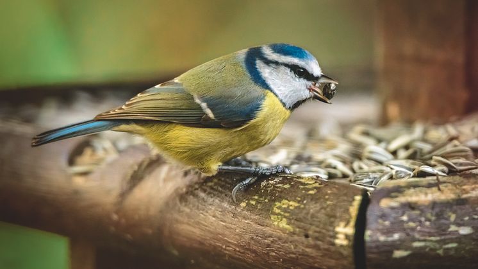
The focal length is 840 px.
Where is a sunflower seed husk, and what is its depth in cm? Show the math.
Pixel: (427, 171)
Edge pixels: (413, 171), (446, 174)
Size in pixels = sqrt((446 - 413)^2 + (174 - 171)^2) = 33 px
Real size ≈ 1.2 cm
Distance from the camera = focal length * real size / size in pixels = 840 * 1.2 / 33 = 30.5 cm
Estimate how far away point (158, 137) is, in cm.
35.1
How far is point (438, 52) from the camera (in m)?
0.45
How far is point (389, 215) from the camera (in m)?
0.27
